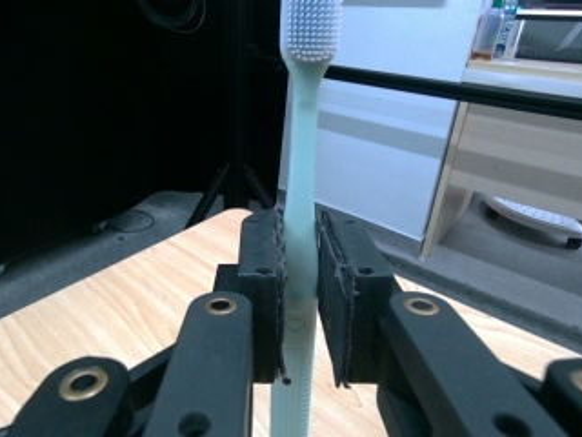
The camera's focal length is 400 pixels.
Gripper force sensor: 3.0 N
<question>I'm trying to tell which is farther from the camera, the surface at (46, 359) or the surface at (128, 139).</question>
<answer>the surface at (128, 139)</answer>
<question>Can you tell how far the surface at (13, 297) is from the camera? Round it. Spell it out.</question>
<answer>one hundred thirty-three centimetres</answer>
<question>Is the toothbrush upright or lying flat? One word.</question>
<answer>Upright</answer>
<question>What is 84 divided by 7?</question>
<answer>84 divided by 7 is 12.</answer>
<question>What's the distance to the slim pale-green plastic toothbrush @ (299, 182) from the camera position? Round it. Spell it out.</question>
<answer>ten centimetres</answer>
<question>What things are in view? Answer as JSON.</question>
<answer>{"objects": ["toothbrush", "gripper", "wooden table", "white panel", "black metal bar", "bottles", "cable"]}</answer>
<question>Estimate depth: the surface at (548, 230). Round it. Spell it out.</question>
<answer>one hundred seventy-eight centimetres</answer>
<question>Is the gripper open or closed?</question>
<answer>The gripper is closed around a toothbrush.</answer>
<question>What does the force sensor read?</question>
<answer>The gripper force sensor reads 3.0 N.</answer>
